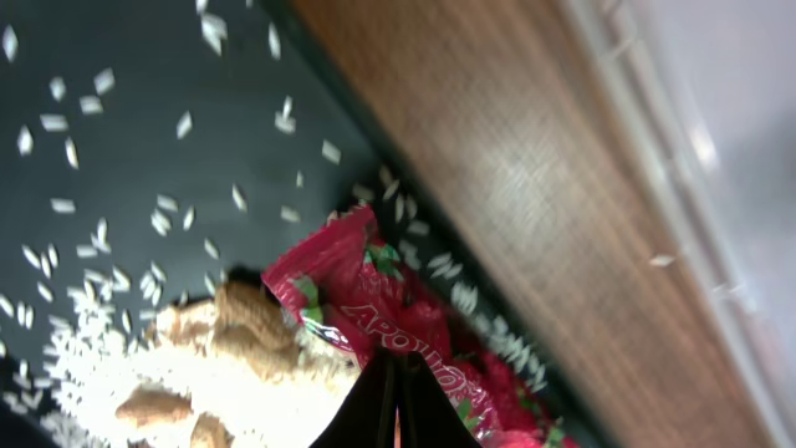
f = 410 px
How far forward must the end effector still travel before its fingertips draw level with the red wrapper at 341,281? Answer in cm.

2.2 cm

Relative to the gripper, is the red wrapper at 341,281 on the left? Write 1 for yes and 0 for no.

1

